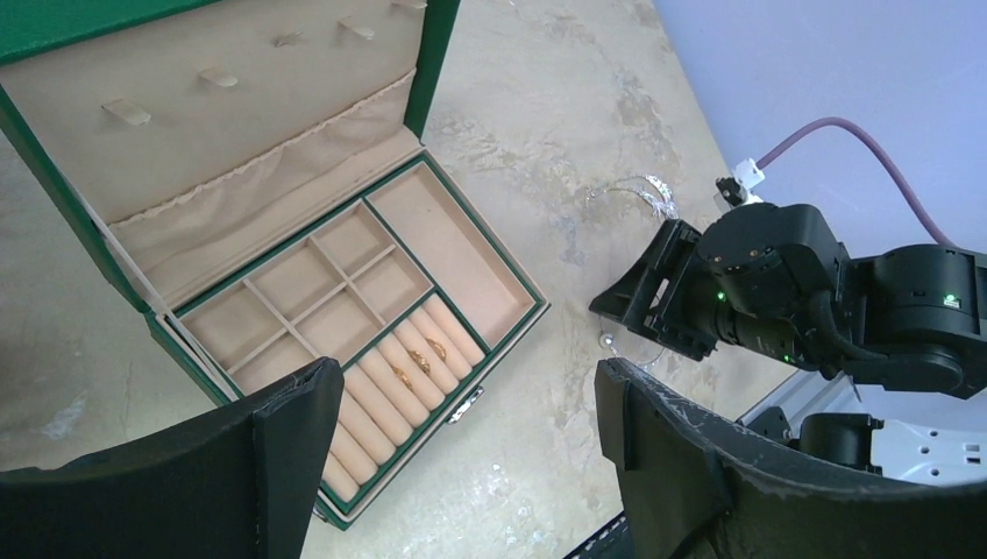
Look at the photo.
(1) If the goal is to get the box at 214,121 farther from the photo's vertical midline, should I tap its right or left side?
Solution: Right
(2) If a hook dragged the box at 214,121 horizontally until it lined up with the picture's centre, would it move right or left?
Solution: Right
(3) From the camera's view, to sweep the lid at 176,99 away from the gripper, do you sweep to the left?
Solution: Yes
